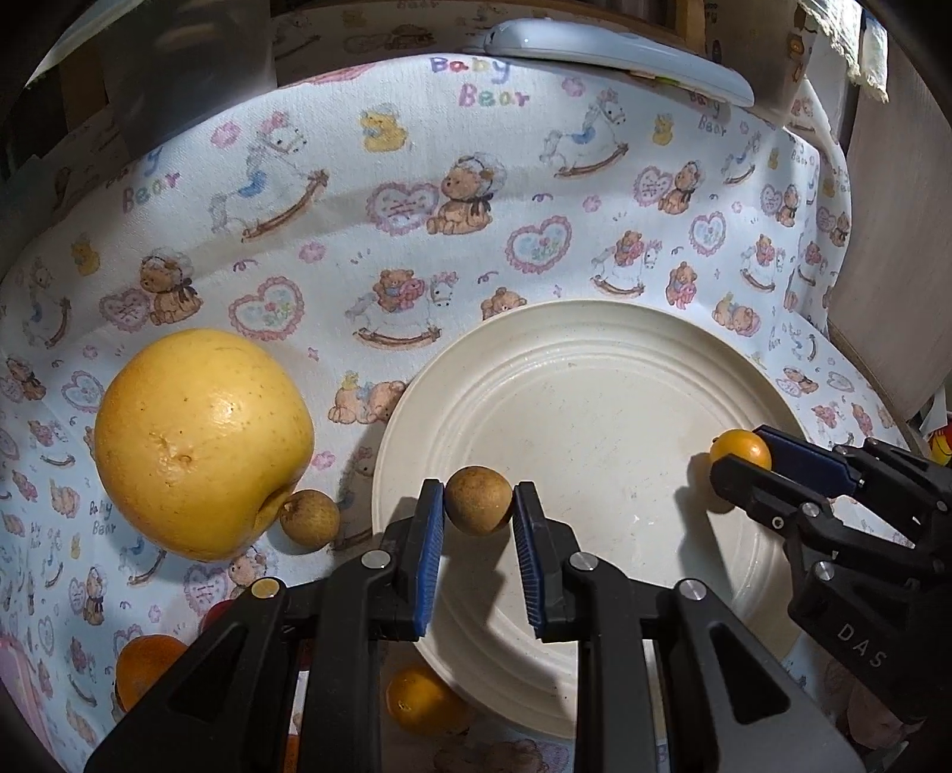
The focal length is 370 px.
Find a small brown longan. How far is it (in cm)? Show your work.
Position in the image: (477, 499)
Edges: (478, 465), (478, 536)
Span in the image = 536 - 465 = 71 px
True span ~ 2.3 cm
Depth = focal length * true span / span in the image = 370 * 2.3 / 71 = 12.0 cm
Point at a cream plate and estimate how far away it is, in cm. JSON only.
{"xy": [595, 356], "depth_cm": 17.9}
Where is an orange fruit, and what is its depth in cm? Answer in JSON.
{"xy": [739, 448], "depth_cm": 12.2}
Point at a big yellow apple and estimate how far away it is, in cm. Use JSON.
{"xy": [202, 443], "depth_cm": 8.0}
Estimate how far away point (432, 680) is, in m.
0.083
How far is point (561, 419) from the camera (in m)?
0.159
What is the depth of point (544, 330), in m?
0.180
